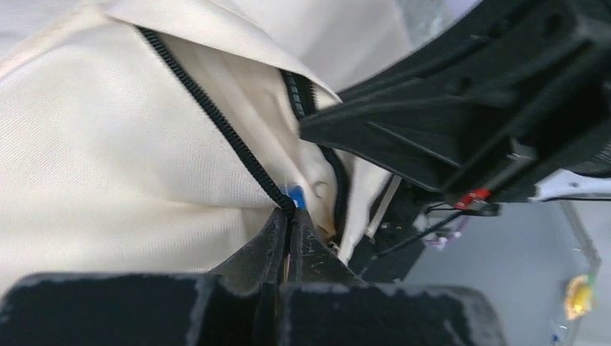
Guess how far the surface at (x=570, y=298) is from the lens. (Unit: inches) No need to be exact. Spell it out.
Twenty-seven inches
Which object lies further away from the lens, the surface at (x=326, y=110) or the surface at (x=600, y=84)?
The surface at (x=326, y=110)
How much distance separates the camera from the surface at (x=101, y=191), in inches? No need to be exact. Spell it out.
Six inches
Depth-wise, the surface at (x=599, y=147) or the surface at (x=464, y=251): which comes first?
The surface at (x=599, y=147)
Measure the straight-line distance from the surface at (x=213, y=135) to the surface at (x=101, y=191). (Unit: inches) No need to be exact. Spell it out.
Two inches
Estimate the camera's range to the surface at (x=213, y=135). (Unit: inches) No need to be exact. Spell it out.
Seven inches
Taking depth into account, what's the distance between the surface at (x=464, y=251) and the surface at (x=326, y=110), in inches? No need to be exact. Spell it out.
Eighteen inches
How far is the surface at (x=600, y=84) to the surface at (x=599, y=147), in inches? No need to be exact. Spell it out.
One inch
